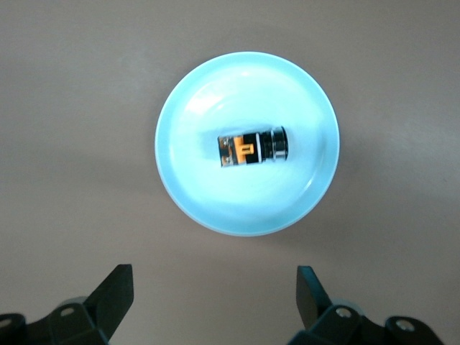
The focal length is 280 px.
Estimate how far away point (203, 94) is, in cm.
28.4
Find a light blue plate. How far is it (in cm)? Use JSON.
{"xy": [240, 93], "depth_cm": 28.5}
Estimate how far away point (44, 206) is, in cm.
32.1
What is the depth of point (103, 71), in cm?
28.8
